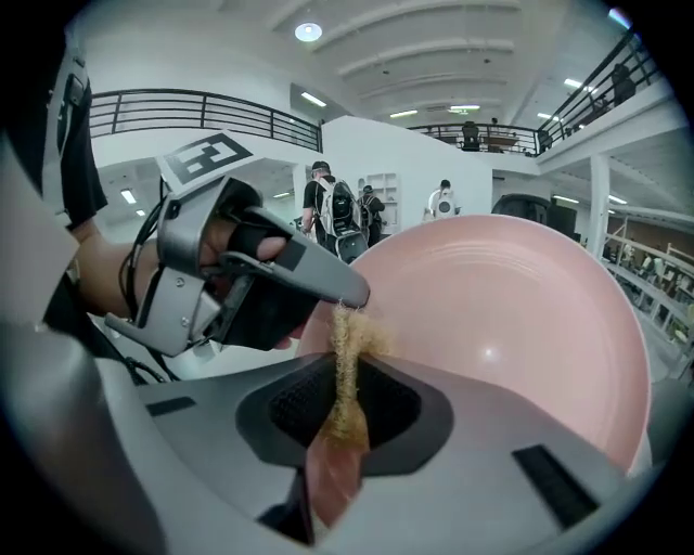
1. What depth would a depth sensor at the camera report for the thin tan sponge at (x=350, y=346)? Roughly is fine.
9 cm
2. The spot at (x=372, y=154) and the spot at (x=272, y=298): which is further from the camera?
The spot at (x=372, y=154)
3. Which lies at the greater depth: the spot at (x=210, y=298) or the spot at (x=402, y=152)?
The spot at (x=402, y=152)
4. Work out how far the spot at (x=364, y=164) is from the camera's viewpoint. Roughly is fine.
318 cm
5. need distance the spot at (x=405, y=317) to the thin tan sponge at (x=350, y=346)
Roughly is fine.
7 cm
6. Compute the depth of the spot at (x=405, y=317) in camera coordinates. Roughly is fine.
13 cm
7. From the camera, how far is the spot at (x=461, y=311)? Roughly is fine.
12 cm
